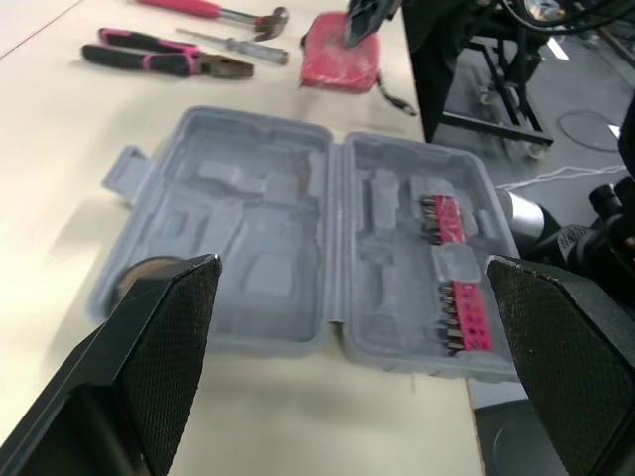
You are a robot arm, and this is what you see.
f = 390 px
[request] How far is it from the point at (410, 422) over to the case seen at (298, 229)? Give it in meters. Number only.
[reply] 0.13
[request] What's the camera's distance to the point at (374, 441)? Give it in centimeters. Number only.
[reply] 18
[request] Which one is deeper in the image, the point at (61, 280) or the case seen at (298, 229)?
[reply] case seen at (298, 229)
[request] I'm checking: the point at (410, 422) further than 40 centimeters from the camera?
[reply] No
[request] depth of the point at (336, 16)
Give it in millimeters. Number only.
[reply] 314
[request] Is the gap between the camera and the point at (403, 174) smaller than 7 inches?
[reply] No
